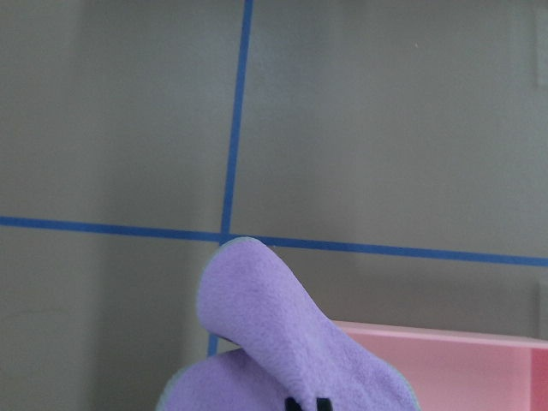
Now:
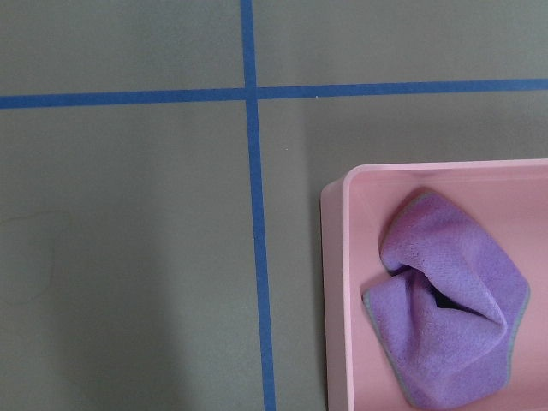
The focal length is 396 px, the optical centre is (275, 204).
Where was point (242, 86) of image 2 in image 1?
[218, 231]
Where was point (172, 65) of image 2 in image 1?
[168, 210]
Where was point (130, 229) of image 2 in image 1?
[113, 332]
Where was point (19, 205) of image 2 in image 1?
[33, 302]
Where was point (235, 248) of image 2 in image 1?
[192, 360]
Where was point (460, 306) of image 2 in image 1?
out of view
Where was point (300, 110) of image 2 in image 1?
hidden
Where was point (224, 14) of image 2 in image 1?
[213, 177]
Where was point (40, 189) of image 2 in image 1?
[52, 292]
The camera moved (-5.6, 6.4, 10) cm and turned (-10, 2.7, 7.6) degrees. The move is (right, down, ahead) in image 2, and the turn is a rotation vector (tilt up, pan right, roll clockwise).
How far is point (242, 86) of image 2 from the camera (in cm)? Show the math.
Match in image 1: (218, 231)
Lens distortion: small
Without the rotation = (218, 231) rotated by (10, -2.7, -7.6) degrees = (198, 170)
Shift in y = 170 - 86 = 84 px
Pixels from centre = 170 - 204 = -34 px
Depth = (focal length · move down - pixels from centre · move ahead) / shift = (396 · 6.4 - (-34) · 10) / 84 = (2534.4 - (-340)) / 84 = 2874.4 / 84 = 34.2 cm
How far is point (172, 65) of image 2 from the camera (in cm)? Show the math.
Match in image 1: (168, 210)
Lens distortion: small
Without the rotation = (168, 210) rotated by (10, -2.7, -7.6) degrees = (144, 156)
Shift in y = 156 - 65 = 91 px
Pixels from centre = 156 - 204 = -48 px
Depth = (focal length · move down - pixels from centre · move ahead) / shift = (396 · 6.4 - (-48) · 10) / 91 = (2534.4 - (-480)) / 91 = 3014.4 / 91 = 33.1 cm
